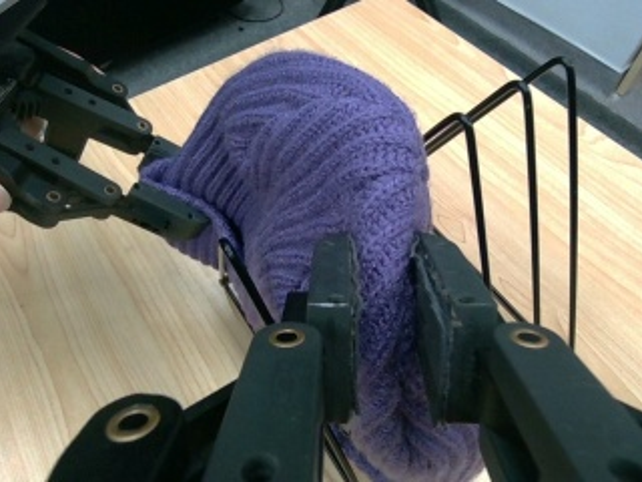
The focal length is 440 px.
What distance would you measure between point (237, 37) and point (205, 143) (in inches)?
57.23

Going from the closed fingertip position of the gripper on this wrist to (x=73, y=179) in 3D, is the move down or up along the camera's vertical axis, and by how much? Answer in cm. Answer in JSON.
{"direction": "up", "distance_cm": 3.2}

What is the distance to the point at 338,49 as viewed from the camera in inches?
18.29

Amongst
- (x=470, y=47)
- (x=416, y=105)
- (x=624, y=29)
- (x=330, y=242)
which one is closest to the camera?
(x=330, y=242)

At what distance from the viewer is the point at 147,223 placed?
0.216 m

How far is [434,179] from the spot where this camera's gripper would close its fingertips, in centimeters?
27.3

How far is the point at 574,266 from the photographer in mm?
225

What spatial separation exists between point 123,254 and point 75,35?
4.064 feet

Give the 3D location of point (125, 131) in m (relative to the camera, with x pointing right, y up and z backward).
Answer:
(-0.096, 0.054, -0.219)

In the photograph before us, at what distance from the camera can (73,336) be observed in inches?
12.21

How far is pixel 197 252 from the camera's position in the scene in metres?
0.233

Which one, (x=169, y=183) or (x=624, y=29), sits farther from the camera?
(x=624, y=29)

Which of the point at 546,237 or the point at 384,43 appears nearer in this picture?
the point at 546,237

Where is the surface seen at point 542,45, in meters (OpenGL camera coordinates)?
(0.708, 0.625, -1.346)

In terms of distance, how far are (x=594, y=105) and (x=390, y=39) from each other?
1.058 meters

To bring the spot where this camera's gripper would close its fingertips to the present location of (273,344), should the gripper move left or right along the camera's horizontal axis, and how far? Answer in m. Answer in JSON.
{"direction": "left", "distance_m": 0.022}

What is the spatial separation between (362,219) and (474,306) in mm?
41

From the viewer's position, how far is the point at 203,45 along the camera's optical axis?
1.466 metres

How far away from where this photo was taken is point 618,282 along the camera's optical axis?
30.7cm

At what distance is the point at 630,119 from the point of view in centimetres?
118.2

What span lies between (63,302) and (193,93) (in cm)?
23.1

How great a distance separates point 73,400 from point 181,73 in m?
1.302

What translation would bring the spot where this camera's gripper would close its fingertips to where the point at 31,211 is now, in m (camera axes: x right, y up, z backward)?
(-0.135, 0.019, -0.075)

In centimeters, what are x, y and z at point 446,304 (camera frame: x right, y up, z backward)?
(2.2, -1.1, -7.7)

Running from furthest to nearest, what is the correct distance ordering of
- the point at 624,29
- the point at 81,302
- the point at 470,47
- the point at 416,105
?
the point at 624,29 > the point at 470,47 > the point at 416,105 > the point at 81,302

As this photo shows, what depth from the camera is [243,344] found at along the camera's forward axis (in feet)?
0.983

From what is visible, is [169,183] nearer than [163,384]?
Yes
